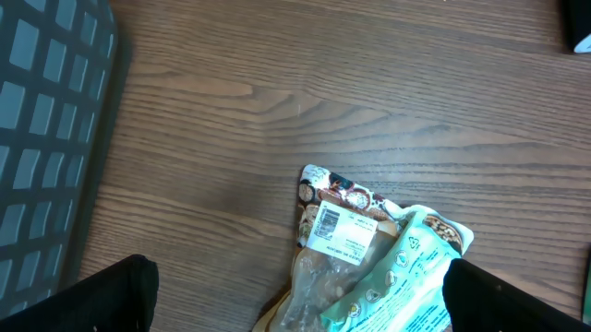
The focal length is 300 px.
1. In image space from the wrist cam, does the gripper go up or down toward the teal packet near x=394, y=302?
down
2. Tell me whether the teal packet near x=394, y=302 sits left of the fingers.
no
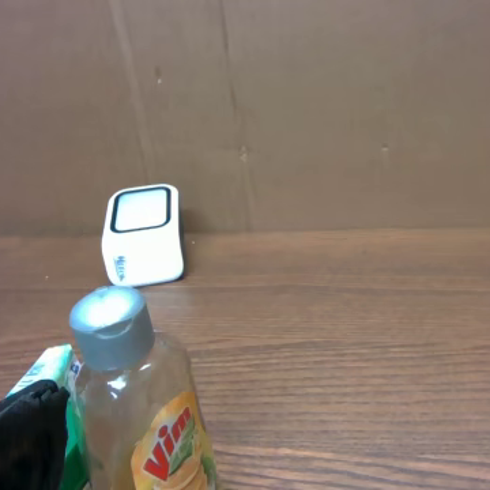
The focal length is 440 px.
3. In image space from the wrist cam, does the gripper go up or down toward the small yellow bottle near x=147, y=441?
down
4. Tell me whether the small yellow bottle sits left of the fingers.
yes
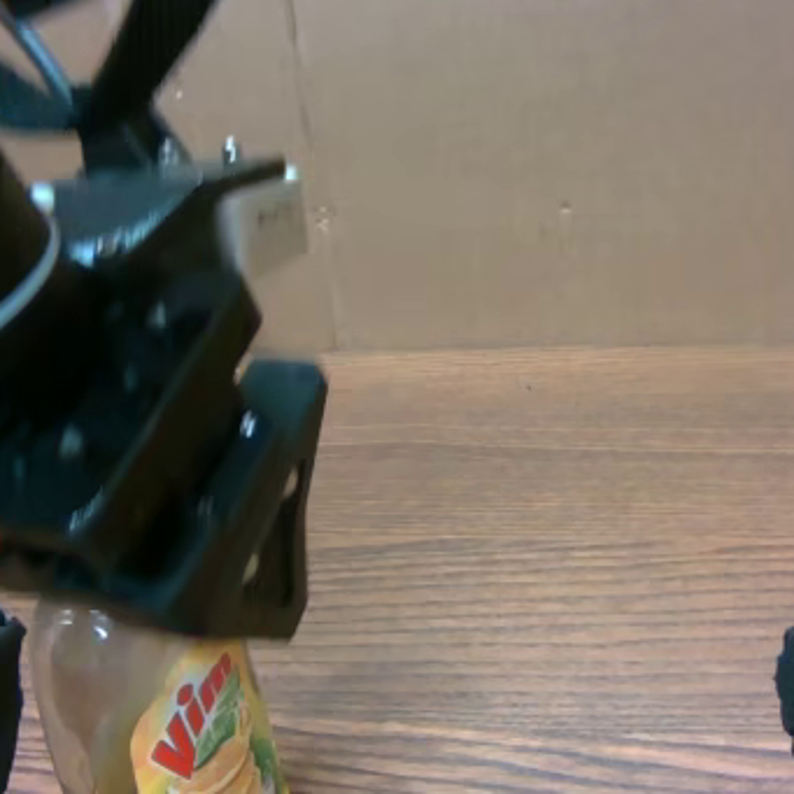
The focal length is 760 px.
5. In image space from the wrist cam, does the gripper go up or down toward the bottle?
down
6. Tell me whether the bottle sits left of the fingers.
yes
